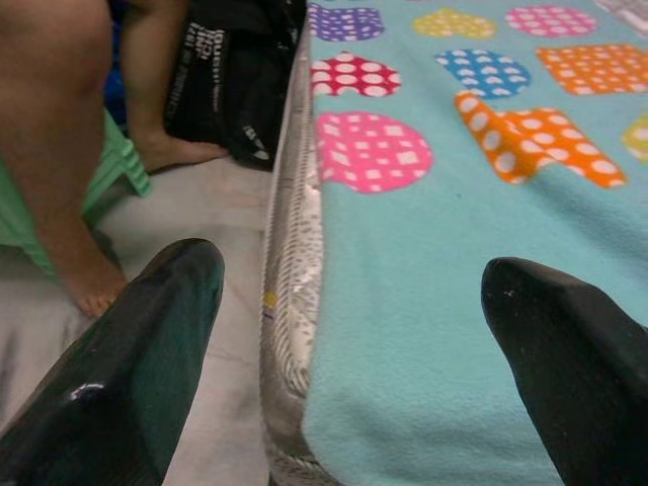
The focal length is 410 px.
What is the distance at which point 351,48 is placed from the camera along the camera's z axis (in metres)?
0.564

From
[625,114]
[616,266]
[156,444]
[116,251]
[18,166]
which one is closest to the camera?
[156,444]

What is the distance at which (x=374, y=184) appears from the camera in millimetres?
356

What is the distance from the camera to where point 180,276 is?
0.078m

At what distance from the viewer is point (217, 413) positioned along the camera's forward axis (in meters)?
0.644

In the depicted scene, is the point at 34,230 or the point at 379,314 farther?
the point at 34,230

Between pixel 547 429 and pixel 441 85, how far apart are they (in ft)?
1.506

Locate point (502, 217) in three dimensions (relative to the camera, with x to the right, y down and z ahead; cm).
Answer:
(14.0, -2.1, 32.6)

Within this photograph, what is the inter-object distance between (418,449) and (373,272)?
11.3cm

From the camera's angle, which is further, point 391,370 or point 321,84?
point 321,84

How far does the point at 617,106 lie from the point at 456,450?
41.6cm

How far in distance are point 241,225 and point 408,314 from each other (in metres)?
0.685

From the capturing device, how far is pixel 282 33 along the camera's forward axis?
37.27 inches

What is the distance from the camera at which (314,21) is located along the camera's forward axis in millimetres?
631

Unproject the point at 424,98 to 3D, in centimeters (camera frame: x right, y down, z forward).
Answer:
(11.0, -16.3, 46.1)

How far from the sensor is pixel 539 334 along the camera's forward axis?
0.257 ft

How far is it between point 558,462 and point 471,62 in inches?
21.85

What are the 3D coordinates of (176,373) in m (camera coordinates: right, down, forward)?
(-0.027, 0.023, 0.074)

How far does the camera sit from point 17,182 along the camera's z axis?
546mm

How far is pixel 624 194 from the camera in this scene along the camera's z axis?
34.2 cm

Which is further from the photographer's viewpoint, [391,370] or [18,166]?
[18,166]

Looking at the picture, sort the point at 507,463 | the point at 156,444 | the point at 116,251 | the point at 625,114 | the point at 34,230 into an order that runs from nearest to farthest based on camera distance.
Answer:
the point at 156,444, the point at 507,463, the point at 625,114, the point at 34,230, the point at 116,251

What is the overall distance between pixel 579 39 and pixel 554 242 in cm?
42.9
